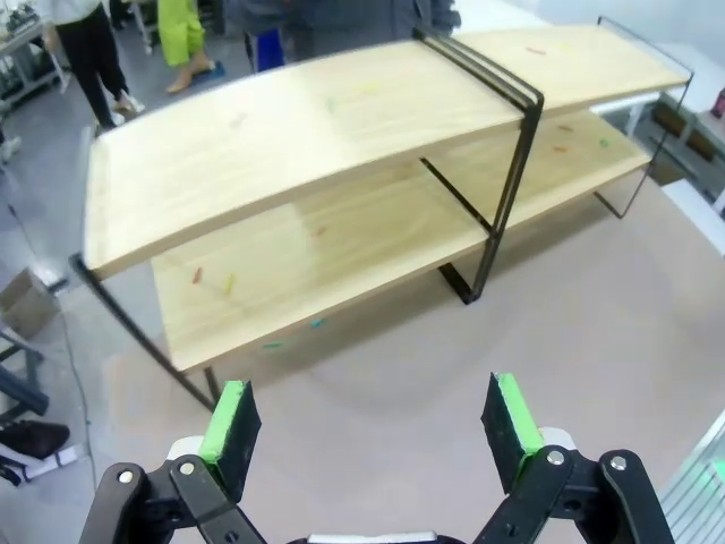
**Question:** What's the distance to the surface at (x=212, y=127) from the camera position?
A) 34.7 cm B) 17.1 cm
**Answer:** A

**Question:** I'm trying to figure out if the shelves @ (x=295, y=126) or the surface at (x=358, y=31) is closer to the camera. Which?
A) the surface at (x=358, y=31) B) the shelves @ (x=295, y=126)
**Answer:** B

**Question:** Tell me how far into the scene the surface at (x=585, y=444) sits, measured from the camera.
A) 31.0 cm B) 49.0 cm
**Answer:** B

